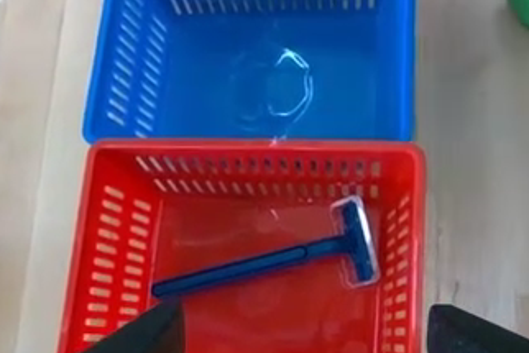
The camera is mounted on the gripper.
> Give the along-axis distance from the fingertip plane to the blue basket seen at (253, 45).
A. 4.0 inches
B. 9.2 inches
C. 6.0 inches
B
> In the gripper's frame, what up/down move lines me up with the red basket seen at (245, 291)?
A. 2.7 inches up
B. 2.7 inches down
B
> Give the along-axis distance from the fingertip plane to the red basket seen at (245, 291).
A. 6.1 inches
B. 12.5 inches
A
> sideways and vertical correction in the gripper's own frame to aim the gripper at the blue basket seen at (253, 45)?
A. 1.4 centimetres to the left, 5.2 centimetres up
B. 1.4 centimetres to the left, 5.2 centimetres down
A
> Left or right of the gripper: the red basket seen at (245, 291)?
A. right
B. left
B
